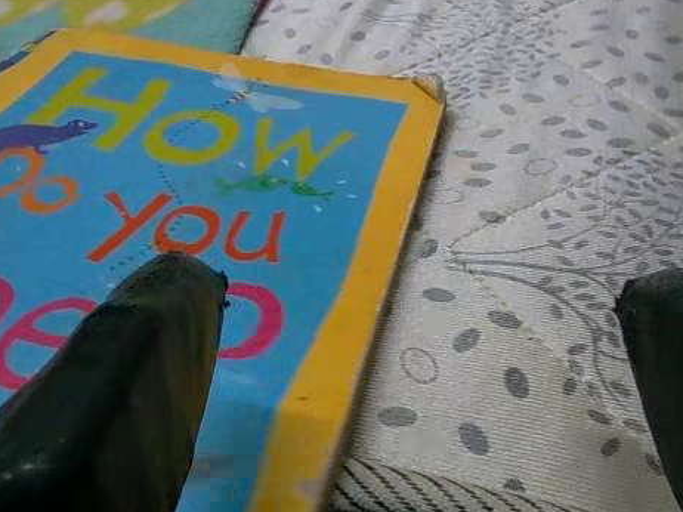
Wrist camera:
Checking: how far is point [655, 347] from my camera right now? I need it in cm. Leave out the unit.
10.7
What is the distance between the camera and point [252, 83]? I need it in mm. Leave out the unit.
227
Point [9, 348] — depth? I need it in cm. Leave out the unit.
14.4
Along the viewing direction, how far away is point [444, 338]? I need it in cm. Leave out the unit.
15.1
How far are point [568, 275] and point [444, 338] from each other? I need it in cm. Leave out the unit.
4.0
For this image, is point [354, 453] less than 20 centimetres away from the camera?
Yep
